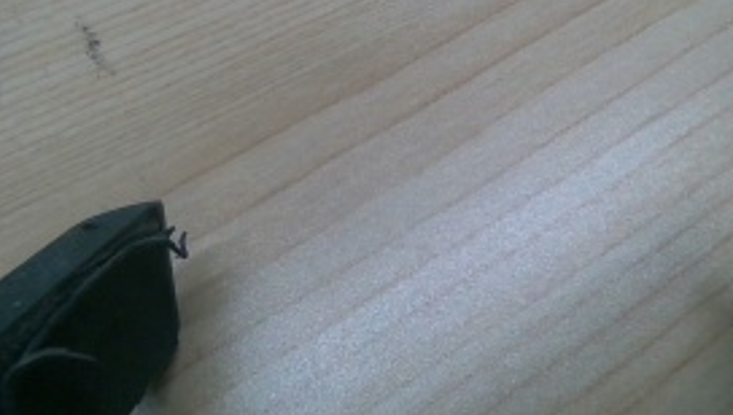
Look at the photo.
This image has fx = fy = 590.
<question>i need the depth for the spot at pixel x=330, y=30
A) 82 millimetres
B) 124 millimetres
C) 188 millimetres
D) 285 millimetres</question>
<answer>B</answer>
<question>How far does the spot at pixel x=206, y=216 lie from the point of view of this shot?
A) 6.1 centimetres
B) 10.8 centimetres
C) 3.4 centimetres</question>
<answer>B</answer>
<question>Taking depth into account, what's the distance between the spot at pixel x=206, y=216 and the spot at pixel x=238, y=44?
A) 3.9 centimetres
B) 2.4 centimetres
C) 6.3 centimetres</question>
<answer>A</answer>
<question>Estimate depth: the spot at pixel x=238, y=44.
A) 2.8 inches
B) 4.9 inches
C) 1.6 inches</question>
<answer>B</answer>
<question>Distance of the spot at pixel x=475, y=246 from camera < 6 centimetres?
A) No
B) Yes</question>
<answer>A</answer>
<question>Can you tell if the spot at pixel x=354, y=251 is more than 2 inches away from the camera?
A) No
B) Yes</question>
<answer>B</answer>
